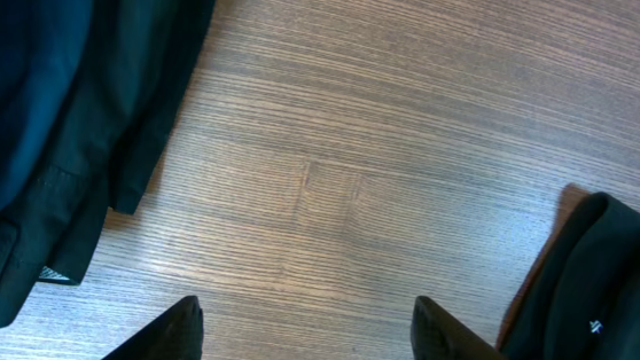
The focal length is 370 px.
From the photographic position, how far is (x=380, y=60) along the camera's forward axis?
24.7 centimetres

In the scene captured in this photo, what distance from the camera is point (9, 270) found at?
0.173 meters

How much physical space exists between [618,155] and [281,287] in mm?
270

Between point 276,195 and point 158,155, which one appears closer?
point 158,155

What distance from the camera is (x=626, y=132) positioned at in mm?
282

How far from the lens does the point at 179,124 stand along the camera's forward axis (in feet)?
0.769

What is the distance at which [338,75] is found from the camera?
9.63 inches

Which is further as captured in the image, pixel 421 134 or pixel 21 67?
pixel 421 134

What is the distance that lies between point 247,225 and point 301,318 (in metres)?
0.078

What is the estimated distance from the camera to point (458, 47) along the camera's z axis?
25.4 centimetres

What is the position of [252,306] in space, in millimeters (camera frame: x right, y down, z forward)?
(-47, 89, 258)

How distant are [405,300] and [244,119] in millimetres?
173

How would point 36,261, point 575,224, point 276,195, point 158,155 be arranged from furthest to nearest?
point 575,224 → point 276,195 → point 158,155 → point 36,261

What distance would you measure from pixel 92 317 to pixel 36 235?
95 millimetres

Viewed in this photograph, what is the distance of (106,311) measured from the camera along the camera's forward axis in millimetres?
244

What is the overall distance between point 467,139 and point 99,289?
0.889 ft

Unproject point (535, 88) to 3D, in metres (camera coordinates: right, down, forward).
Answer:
(0.152, -0.064, 0.266)

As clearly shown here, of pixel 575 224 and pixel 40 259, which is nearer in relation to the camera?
pixel 40 259

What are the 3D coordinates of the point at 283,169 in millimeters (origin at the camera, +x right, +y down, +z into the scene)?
(-24, -7, 248)

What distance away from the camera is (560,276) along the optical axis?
0.288 metres

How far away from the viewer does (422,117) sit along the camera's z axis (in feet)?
0.843

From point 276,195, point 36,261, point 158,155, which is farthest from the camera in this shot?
point 276,195

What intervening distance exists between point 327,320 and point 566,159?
211 millimetres
